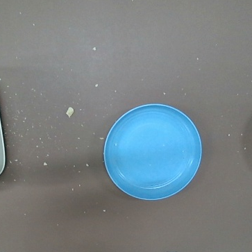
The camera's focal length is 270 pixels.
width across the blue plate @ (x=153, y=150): 20.1 centimetres
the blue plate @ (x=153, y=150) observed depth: 56.3 centimetres
